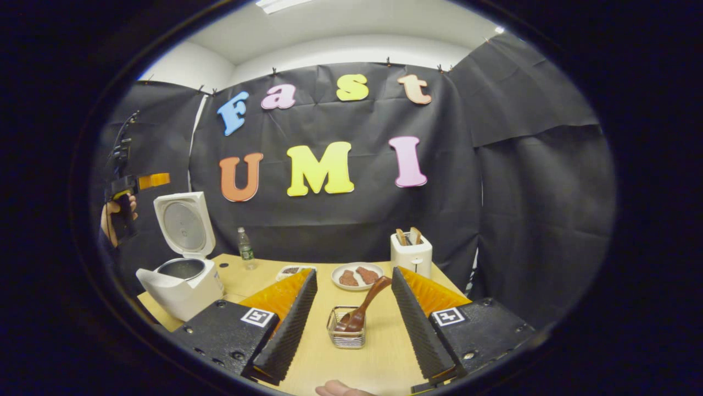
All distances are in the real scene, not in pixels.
Going straight from pixel [205, 236] to pixel [459, 201] covers 1.133 m.
Pixel [376, 202] is at a depth of 0.863 m.
From the viewpoint of this photo, pixel [459, 201] is 0.831 m away.
